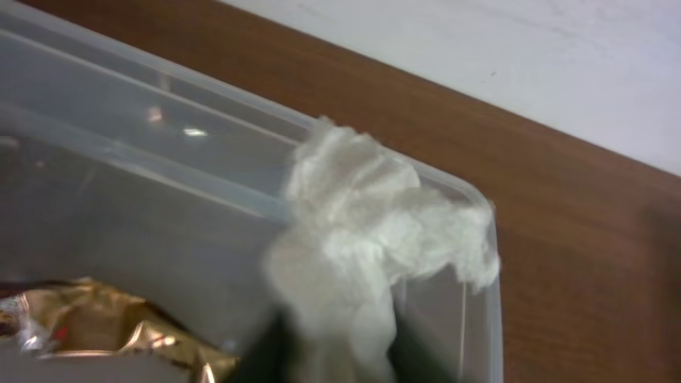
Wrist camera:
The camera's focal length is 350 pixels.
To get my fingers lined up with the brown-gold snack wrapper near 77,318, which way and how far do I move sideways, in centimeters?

Estimate: 13.6 centimeters left.

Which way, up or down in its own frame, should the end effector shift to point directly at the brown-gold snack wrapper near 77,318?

Move the gripper down.

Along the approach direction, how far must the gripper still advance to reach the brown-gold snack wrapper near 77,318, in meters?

About 0.059 meters, forward only.

